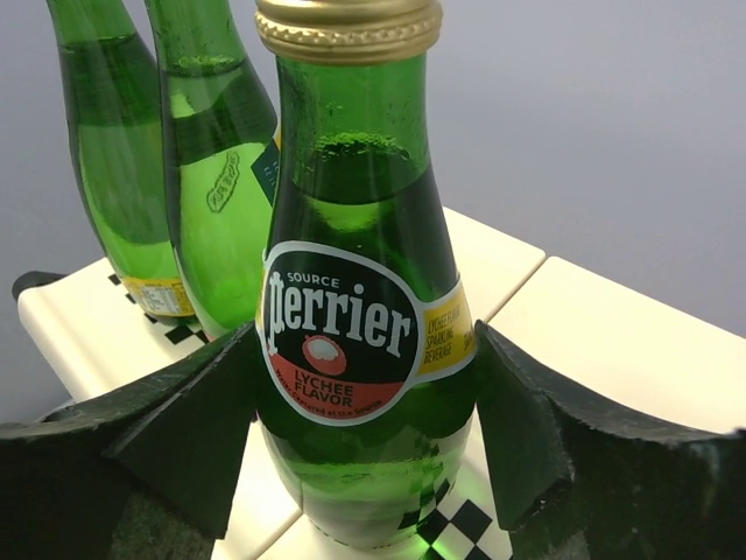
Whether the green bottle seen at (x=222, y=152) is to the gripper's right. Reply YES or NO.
NO

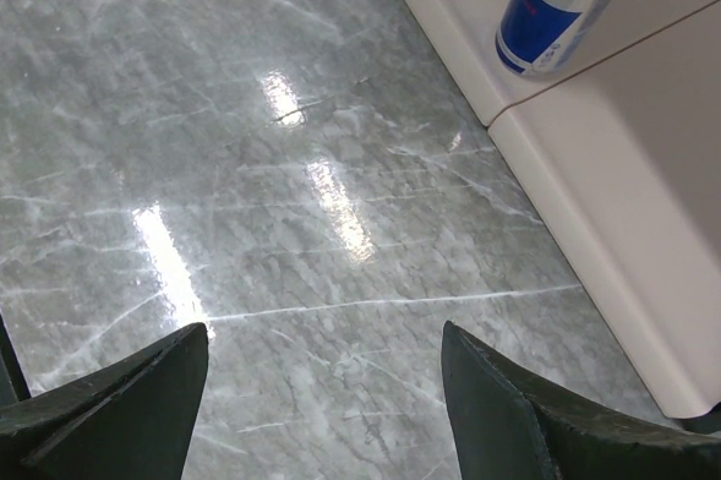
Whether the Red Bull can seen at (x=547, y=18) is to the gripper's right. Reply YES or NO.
YES

